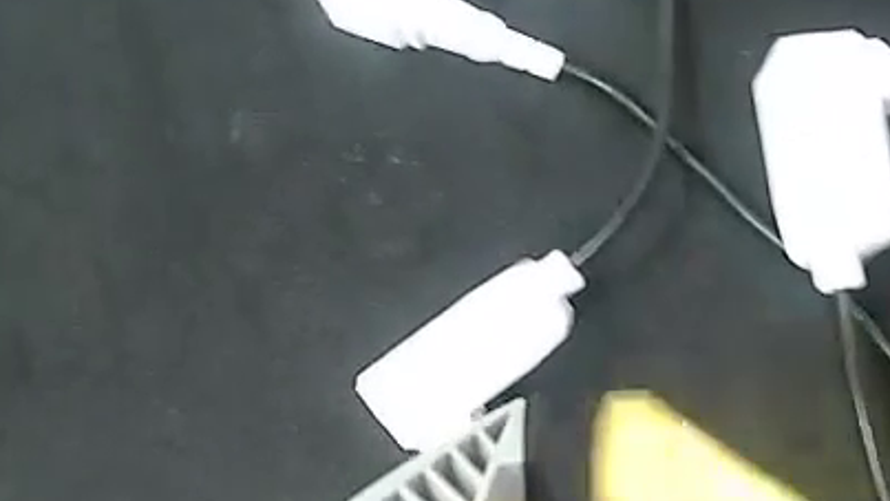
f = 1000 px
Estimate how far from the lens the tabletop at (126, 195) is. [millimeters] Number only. 265
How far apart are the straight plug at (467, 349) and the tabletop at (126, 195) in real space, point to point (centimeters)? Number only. 10.9
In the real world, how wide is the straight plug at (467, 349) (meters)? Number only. 0.023
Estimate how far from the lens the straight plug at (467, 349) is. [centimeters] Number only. 22.6
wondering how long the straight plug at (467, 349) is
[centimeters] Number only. 5.7
